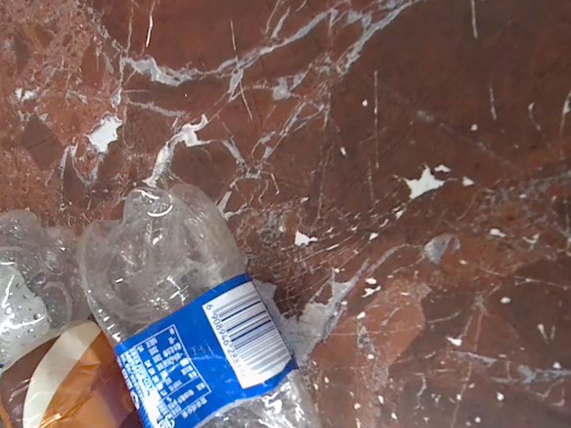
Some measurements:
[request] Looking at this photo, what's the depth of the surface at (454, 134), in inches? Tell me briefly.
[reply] About 8.2 in from the camera.
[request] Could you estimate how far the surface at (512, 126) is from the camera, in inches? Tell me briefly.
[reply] About 7.9 in.
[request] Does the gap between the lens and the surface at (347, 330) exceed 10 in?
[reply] no
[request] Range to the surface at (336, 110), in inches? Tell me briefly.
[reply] 8.9 in or so.
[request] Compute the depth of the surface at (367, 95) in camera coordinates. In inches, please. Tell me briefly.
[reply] About 8.7 in.
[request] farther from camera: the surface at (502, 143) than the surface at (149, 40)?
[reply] no
